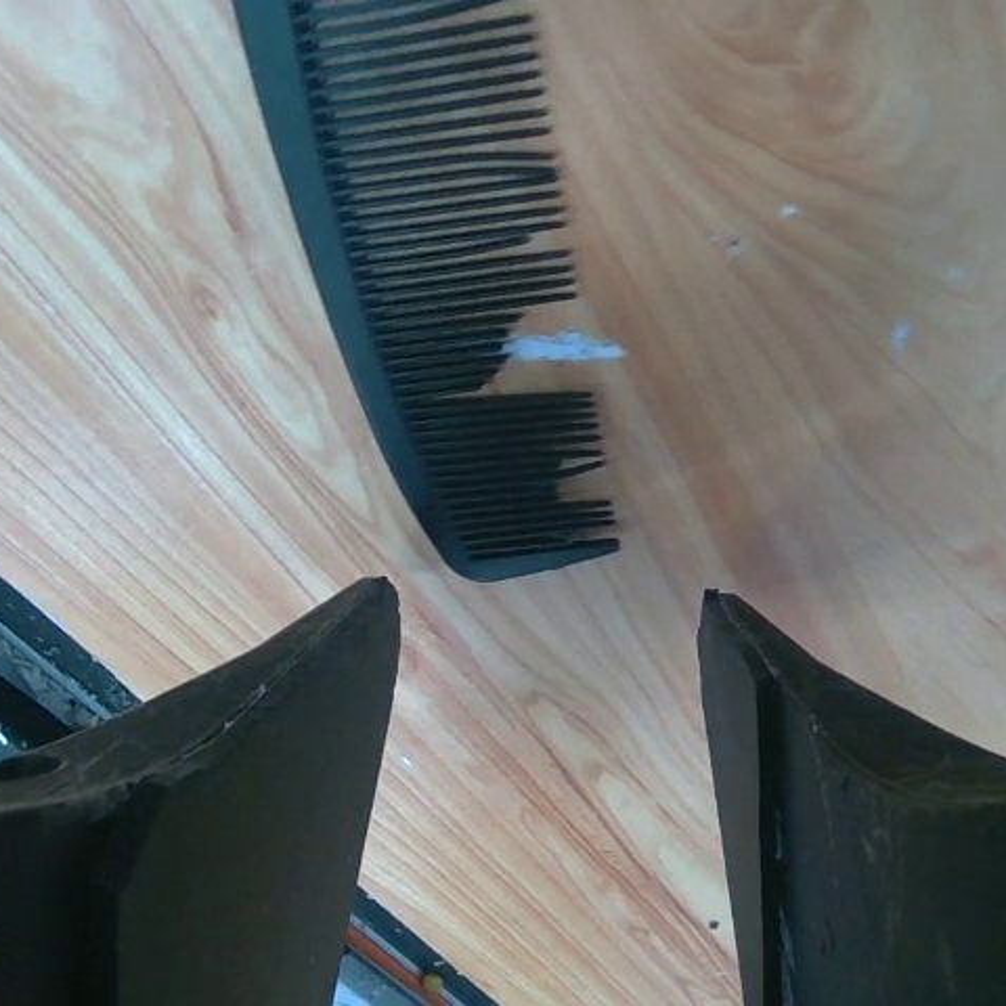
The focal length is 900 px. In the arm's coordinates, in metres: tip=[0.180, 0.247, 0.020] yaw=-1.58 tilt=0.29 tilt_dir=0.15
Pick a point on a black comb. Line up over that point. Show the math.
Black comb: pixel (401, 93)
Where the gripper would land: (547, 580)
Error right in the image: about -0.016 m
Error up in the image: about 0.078 m
Image right, in the arm's axes = (cos(yaw), sin(yaw)) = (cos(-1.58), sin(-1.58)) = (-0.009, -1.000)
Image up, in the arm's axes = (-sin(yaw), cos(yaw)) = (1.000, -0.009)
Move = error right * image right + error up * image up = -0.016 * (-0.009, -1.000) + 0.078 * (1.000, -0.009) = (0.078, 0.015) m
New position = tip + move = (0.180, 0.247) + (0.078, 0.015) = (0.258, 0.262) m
Distance to move = sqrt(0.078^2 + 0.015^2) = 0.079 m
Lined up already (within 0.02 m)? 0.079 >= 0.02, so no
